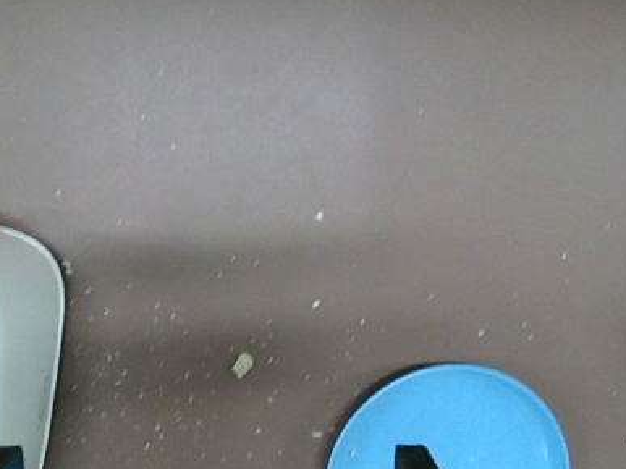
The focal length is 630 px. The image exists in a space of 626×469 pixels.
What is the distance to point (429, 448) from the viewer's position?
52.1cm

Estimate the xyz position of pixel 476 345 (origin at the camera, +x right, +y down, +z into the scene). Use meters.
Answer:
(0.131, 0.090, 0.523)

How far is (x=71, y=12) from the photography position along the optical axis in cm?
44.4

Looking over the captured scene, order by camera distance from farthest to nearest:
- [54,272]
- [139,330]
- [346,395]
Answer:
[346,395]
[139,330]
[54,272]

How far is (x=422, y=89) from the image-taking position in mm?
494

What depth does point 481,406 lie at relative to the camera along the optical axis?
0.521m

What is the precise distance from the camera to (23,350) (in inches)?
14.23

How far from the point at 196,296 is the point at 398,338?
165mm

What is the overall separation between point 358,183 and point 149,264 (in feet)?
0.568

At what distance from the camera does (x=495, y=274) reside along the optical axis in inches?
20.45

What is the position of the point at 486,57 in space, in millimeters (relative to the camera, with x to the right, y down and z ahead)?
(134, -138, 499)

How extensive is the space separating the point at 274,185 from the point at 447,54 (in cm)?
16.8

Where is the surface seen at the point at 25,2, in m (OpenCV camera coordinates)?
(-0.212, -0.171, 0.438)

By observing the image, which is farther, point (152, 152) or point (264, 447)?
point (264, 447)

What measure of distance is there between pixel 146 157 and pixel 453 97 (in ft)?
0.795

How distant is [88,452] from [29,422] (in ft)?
0.311

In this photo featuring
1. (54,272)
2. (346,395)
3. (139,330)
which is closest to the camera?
(54,272)

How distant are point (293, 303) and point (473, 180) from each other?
17.2 centimetres

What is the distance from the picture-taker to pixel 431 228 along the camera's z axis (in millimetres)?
507

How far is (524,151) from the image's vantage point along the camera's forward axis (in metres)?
0.512

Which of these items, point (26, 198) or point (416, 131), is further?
point (416, 131)

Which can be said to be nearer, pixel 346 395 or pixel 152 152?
pixel 152 152

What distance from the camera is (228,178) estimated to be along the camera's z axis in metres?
0.477
